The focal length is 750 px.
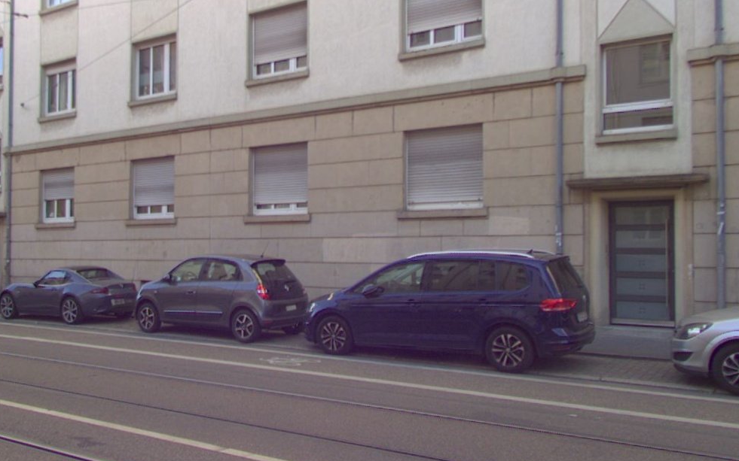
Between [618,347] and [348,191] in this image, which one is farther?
[348,191]

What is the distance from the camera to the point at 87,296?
15425mm

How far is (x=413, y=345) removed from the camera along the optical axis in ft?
37.4

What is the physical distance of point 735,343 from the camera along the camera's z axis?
32.1 feet

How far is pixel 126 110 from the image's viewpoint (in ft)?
66.2

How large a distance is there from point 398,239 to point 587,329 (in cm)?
563

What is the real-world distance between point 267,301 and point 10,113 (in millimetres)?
14437

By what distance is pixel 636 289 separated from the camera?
47.1 ft

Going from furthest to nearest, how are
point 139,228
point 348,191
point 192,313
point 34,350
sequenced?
1. point 139,228
2. point 348,191
3. point 192,313
4. point 34,350

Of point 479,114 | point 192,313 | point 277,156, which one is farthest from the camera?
point 277,156

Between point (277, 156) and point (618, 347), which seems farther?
point (277, 156)

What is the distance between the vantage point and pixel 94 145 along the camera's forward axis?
20.8m

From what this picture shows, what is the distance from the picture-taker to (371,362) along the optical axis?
1135 centimetres

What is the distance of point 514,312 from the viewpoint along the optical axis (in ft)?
35.1

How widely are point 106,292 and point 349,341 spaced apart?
6.54 metres

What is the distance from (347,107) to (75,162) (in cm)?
936

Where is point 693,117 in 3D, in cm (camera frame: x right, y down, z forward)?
(526, -182, 1351)

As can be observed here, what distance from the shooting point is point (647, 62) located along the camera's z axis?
54.7 feet

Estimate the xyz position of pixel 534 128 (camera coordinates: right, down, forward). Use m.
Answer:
(3.00, -1.85, 14.72)

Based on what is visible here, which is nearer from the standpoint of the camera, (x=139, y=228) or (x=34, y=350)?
(x=34, y=350)

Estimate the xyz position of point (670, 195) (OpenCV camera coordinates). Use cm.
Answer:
(499, -58, 1376)

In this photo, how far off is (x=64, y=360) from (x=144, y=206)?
407 inches

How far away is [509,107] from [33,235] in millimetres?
14991
